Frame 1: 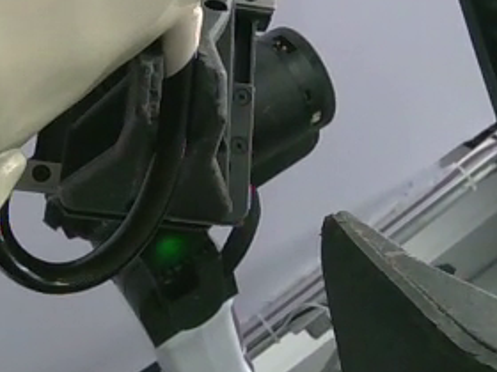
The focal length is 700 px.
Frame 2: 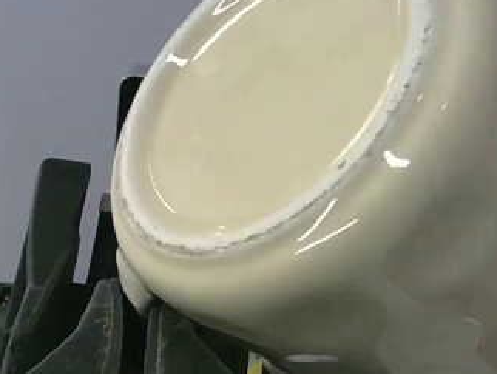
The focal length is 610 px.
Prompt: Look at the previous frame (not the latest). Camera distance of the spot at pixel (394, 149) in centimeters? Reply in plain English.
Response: Estimated at 90.2 centimeters.

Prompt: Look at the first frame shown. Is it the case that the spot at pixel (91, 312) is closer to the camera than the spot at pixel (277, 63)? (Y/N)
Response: N.

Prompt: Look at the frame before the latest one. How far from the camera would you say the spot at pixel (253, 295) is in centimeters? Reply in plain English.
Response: 89.7 centimeters from the camera.

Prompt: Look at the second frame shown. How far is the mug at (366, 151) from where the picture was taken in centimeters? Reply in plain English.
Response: Looks like 9.7 centimeters.

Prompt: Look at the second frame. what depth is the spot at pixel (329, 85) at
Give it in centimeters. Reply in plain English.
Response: Approximately 10.9 centimeters.

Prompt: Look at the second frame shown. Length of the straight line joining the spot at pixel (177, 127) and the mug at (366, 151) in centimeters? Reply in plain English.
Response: My estimate is 4.8 centimeters.

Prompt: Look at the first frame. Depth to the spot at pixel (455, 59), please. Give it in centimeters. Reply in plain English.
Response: 88.6 centimeters.

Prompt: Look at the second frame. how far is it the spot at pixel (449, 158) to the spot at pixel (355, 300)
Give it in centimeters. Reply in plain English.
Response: Roughly 2.6 centimeters in a straight line.

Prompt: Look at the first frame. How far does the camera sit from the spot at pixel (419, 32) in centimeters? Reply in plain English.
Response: The depth is 84.5 centimeters.

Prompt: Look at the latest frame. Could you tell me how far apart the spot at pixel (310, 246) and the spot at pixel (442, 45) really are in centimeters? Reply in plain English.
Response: 3.7 centimeters or so.

